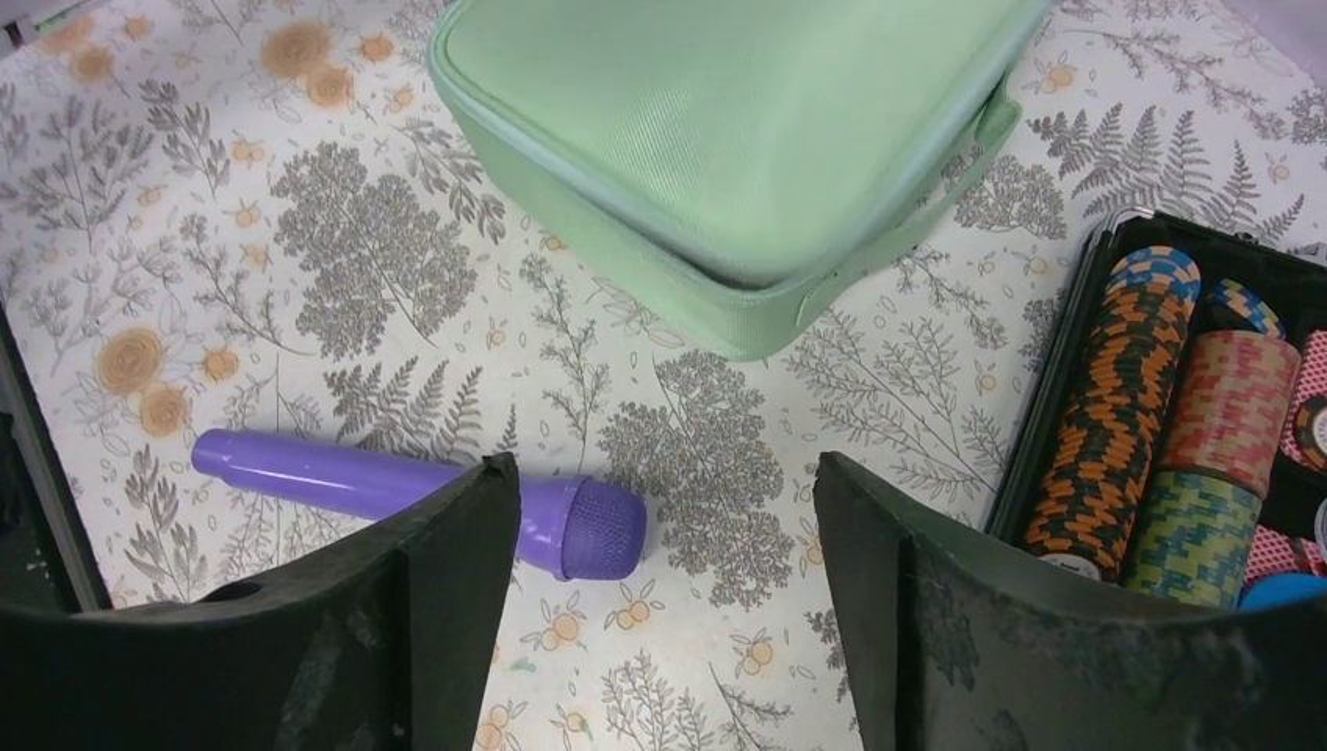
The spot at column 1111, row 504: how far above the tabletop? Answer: Approx. 42 mm
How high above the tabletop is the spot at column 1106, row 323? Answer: Approx. 32 mm
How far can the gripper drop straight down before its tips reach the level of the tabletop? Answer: Approx. 196 mm
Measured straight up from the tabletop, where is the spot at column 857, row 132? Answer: Approx. 103 mm
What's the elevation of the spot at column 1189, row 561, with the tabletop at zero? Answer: Approx. 45 mm
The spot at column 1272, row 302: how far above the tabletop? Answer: Approx. 29 mm
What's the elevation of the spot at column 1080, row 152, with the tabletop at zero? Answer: Approx. 0 mm
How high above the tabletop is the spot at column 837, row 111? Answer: Approx. 103 mm
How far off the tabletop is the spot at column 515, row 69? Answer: Approx. 96 mm
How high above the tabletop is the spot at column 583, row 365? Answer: Approx. 0 mm
